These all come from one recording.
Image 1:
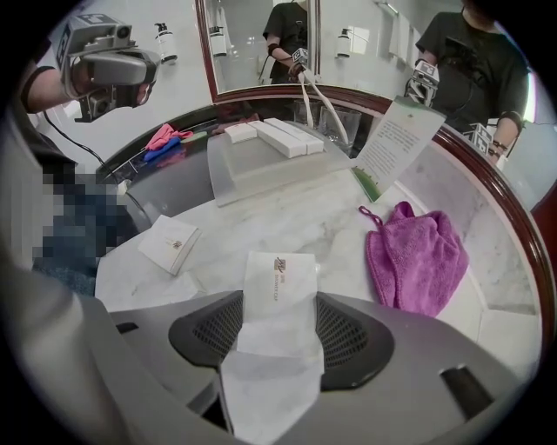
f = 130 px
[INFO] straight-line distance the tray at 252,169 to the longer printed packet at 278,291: 142 mm
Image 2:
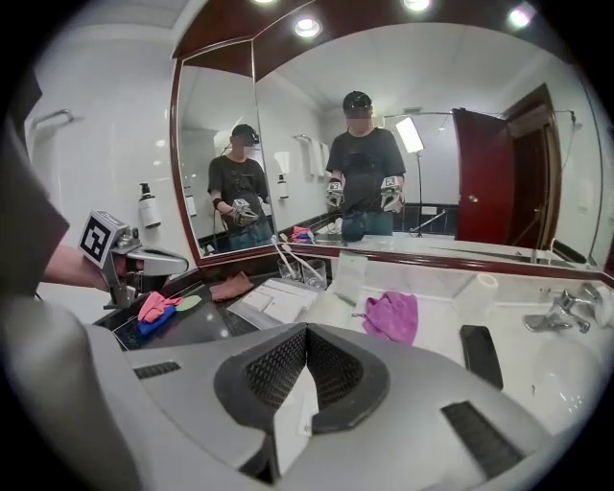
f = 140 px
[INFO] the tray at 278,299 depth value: 382 mm
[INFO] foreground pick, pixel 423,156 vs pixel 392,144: pixel 392,144
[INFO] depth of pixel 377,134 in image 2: 695 mm
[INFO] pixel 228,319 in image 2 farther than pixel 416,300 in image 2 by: 70 mm
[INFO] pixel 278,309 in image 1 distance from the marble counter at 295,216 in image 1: 105 mm
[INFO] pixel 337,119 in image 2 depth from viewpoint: 1382 mm
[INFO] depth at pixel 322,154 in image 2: 1346 mm
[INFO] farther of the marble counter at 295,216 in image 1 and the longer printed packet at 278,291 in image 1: the marble counter
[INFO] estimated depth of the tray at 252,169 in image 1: 157 mm
